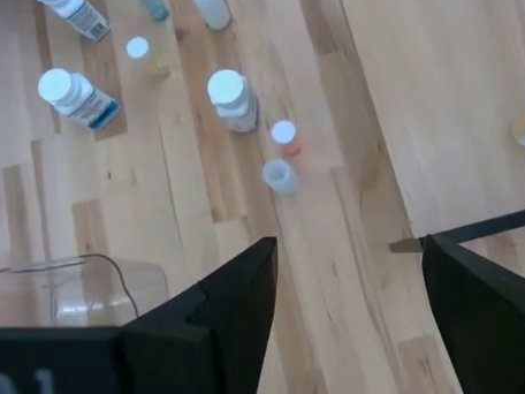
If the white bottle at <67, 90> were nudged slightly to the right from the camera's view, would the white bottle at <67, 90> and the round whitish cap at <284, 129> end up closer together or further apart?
Closer together.

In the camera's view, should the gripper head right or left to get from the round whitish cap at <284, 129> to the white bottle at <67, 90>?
Left.

